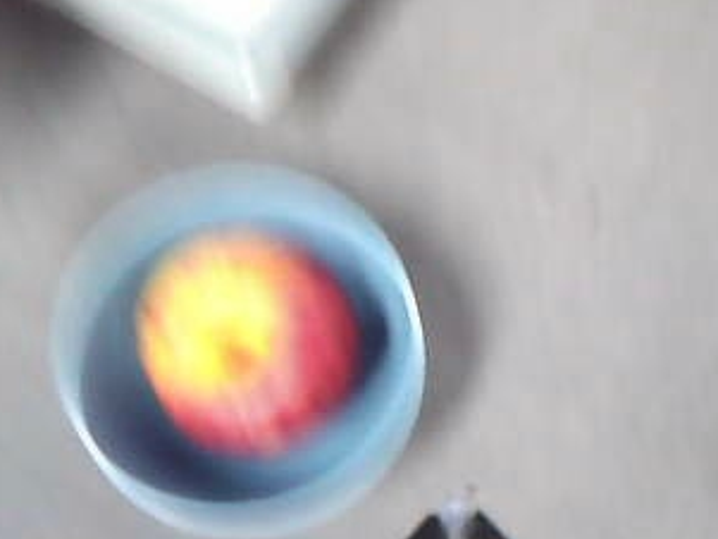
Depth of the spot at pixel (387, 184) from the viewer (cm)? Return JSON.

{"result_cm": 44.1}

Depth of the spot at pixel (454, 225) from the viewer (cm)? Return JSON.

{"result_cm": 43.5}

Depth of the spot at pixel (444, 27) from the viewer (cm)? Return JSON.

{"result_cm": 45.8}

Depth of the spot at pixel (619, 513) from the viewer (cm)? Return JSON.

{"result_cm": 40.1}

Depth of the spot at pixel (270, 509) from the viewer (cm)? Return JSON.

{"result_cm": 37.2}

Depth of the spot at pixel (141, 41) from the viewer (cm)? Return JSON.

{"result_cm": 46.4}

